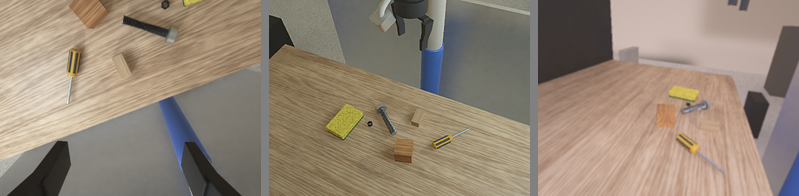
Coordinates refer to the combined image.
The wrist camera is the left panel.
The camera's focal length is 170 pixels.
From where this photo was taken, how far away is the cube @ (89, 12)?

0.321 metres.

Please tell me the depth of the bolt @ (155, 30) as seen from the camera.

0.351 metres.

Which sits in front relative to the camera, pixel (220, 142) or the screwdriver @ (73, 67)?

The screwdriver @ (73, 67).

